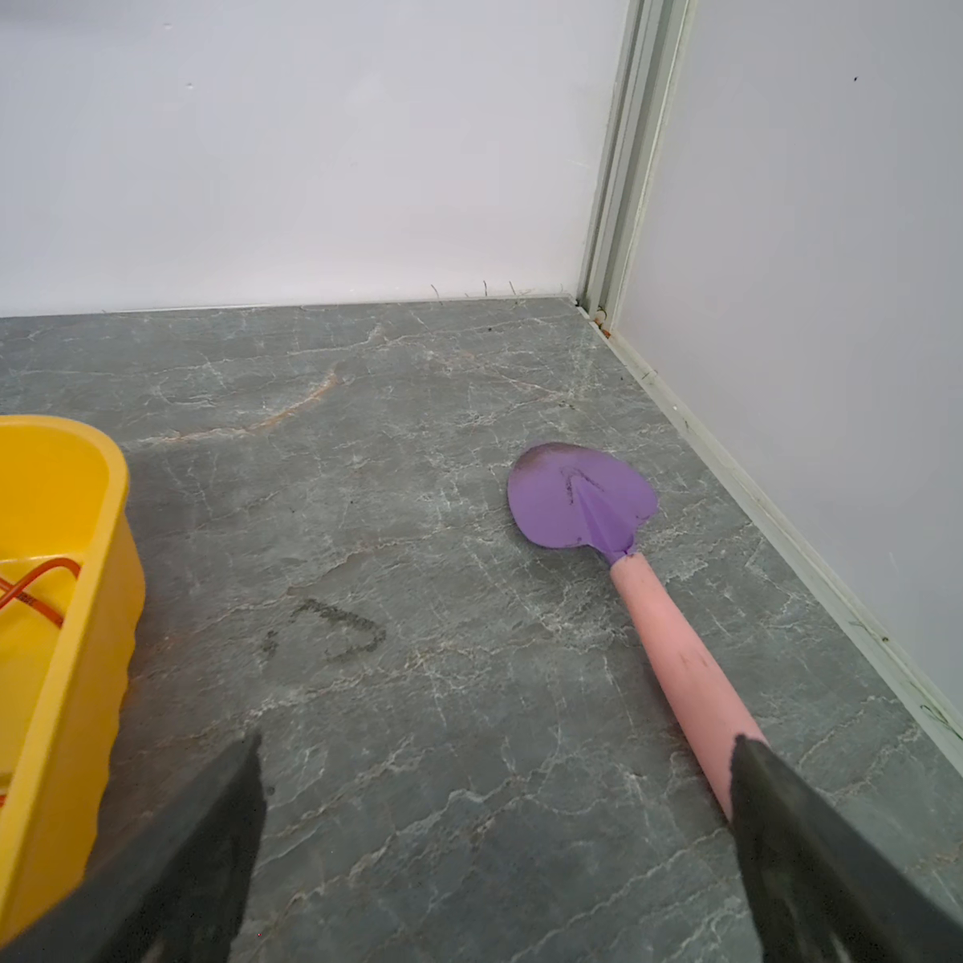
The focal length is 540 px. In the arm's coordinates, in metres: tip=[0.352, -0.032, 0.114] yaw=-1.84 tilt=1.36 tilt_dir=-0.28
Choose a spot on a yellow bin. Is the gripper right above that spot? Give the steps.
Yellow bin: pixel (7, 489)
Going straight down, the gripper lands at: (468, 939)
Error right in the picture ≈ -0.190 m
Error up in the picture ≈ 0.120 m
Picture right, in the arm's axes = (cos(yaw), sin(yaw)) = (cos(-1.84), sin(-1.84)) = (-0.266, -0.964)
Picture up, in the arm's axes = (-sin(yaw), cos(yaw)) = (0.964, -0.266)
Move = error right × picture right + error up × picture up = -0.190 × (-0.266, -0.964) + 0.120 × (0.964, -0.266) = (0.166, 0.151) m
New position = tip + move = (0.352, -0.032) + (0.166, 0.151) = (0.518, 0.119) m
Length of the move = √(0.166² + 0.151²) = 0.224 m
Lined up (within 0.02 m)? 0.224 ≥ 0.02, so no
